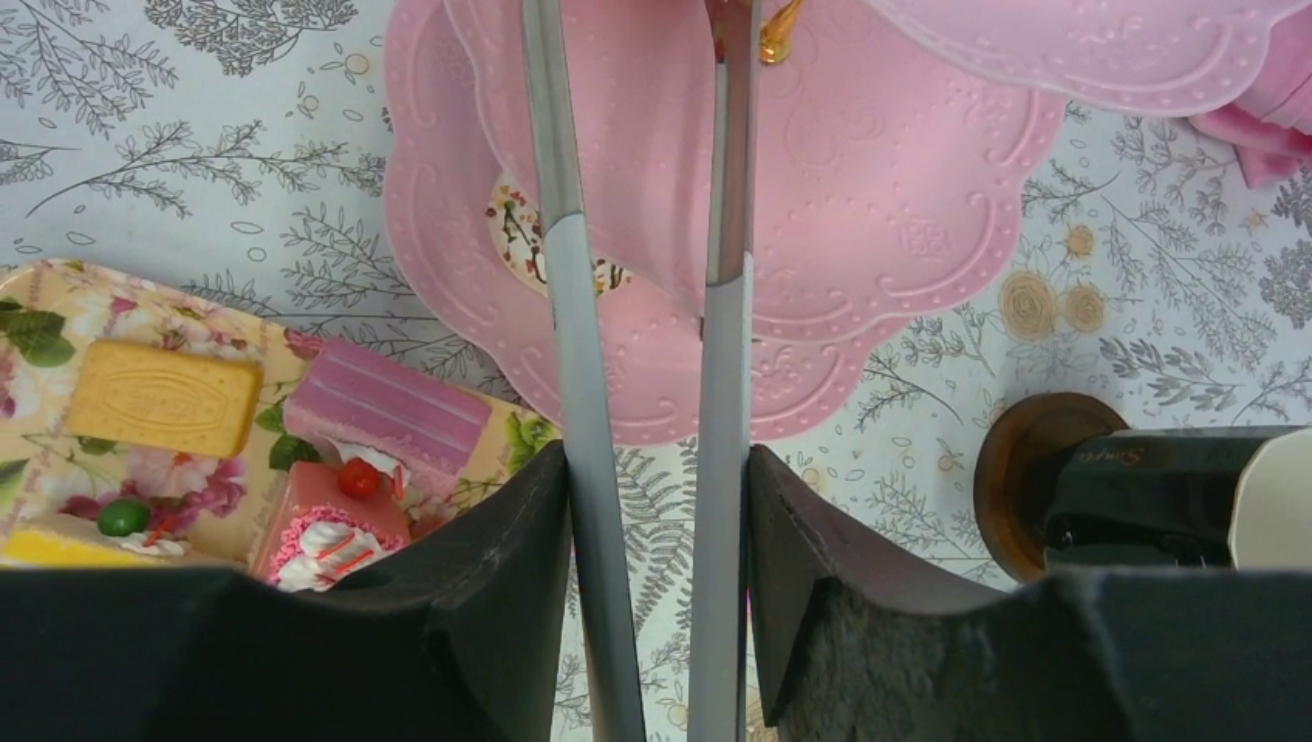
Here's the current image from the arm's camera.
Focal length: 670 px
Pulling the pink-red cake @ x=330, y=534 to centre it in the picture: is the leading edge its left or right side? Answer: Right
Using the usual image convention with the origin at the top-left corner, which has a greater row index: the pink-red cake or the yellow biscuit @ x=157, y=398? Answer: The pink-red cake
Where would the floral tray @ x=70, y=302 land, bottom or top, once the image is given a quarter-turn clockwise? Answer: Top
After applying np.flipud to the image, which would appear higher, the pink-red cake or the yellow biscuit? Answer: The pink-red cake
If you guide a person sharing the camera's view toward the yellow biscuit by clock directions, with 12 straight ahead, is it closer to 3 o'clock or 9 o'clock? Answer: 9 o'clock
